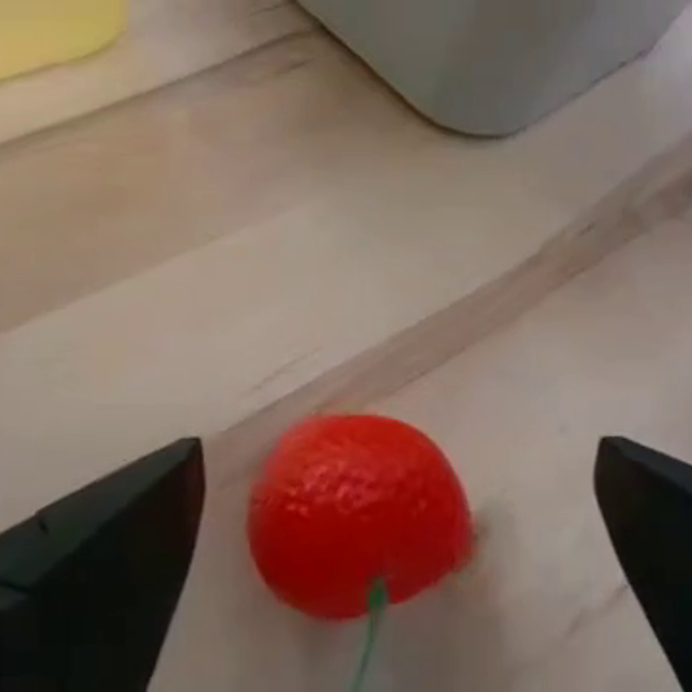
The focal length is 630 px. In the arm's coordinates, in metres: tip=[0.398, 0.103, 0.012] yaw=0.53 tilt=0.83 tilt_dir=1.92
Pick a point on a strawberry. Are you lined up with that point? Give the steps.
Strawberry: at (358, 514)
Where the gripper would land if lowered vertically: (404, 461)
Error right in the image: about -0.009 m
Error up in the image: about -0.010 m
Image right, in the arm's axes = (cos(yaw), sin(yaw)) = (cos(0.53), sin(0.53)) = (0.863, 0.506)
Image up, in the arm's axes = (-sin(yaw), cos(yaw)) = (-0.506, 0.863)
Move = error right * image right + error up * image up = -0.009 * (0.863, 0.506) + (-0.010) * (-0.506, 0.863) = (-0.003, -0.013) m
Target = tip + move = (0.398, 0.103) + (-0.003, -0.013) = (0.395, 0.090) m
Length of the move = sqrt((-0.003)^2 + (-0.013)^2) = 0.013 m
Lined up (within 0.02 m)? 0.013 < 0.02, so yes
